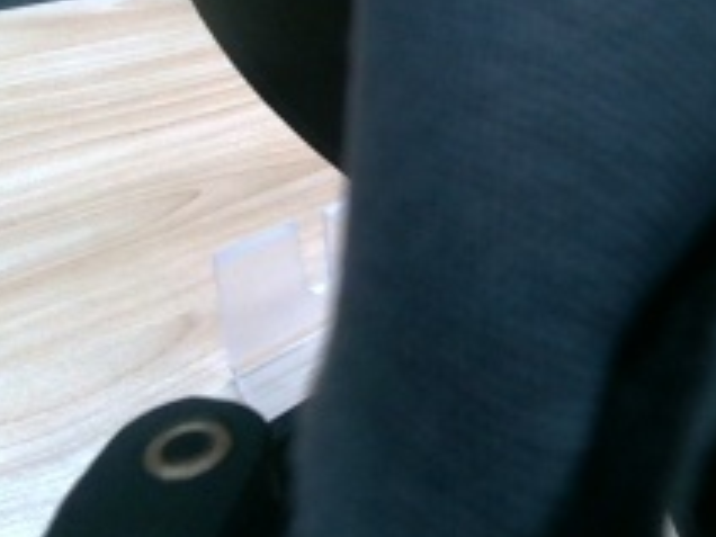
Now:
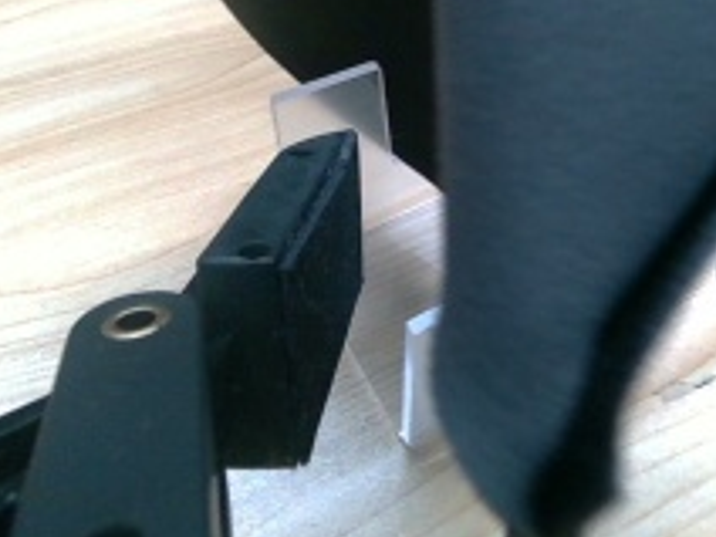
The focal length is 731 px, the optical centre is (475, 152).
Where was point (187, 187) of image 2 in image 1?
[130, 322]
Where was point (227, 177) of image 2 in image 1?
[165, 311]
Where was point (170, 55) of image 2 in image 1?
[110, 204]
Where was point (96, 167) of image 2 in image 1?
[48, 308]
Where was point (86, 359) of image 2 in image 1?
on the gripper
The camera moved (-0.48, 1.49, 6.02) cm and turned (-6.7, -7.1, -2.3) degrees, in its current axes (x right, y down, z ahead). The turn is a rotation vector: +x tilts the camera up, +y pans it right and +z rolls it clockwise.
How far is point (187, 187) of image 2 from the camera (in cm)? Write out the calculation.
Match in image 1: (130, 322)
Lens distortion: small
Without the rotation = (130, 322) rotated by (6.7, 7.1, 2.3) degrees = (236, 217)
Shift in x = 236 - 187 = 49 px
Pixels from centre = 236 - 475 = -239 px
Depth = (focal length * move right - pixels from centre * move ahead) / shift = (731 * (-0.48) - (-239) * 6.02) / 49 = (-350.88 - (-1438.78)) / 49 = 1087.9 / 49 = 22.2 cm
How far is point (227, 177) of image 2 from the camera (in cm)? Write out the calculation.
Match in image 1: (165, 311)
Lens distortion: small
Without the rotation = (165, 311) rotated by (6.7, 7.1, 2.3) degrees = (267, 208)
Shift in x = 267 - 227 = 40 px
Pixels from centre = 267 - 475 = -208 px
Depth = (focal length * move right - pixels from centre * move ahead) / shift = (731 * (-0.48) - (-208) * 6.02) / 40 = (-350.88 - (-1252.16)) / 40 = 901.28 / 40 = 22.5 cm
